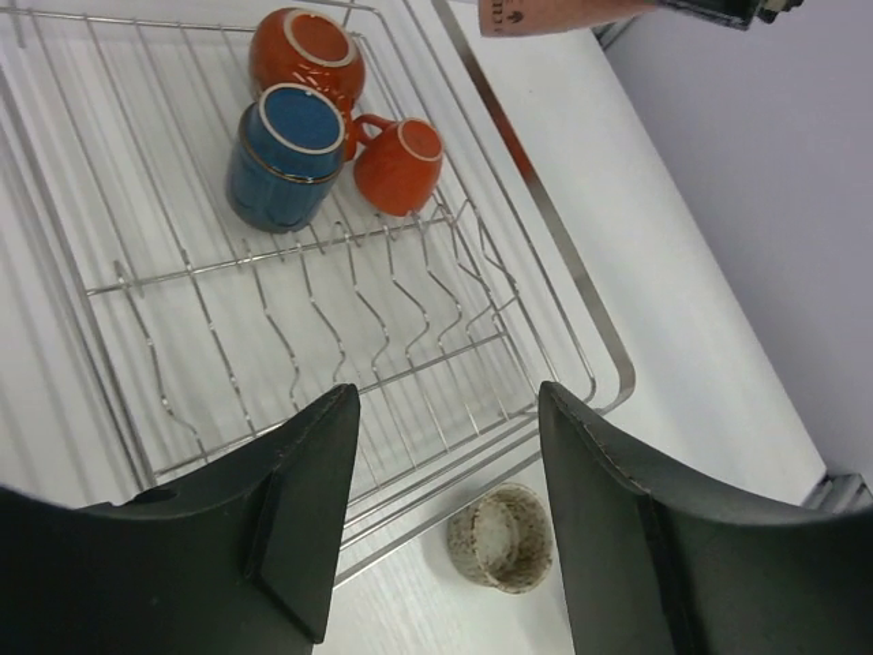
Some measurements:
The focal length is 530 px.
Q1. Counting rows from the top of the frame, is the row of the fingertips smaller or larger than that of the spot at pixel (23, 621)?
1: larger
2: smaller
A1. 2

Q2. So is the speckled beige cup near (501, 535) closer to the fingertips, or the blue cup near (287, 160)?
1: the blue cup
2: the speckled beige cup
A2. 1

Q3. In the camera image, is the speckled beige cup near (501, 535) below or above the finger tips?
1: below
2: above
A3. 1

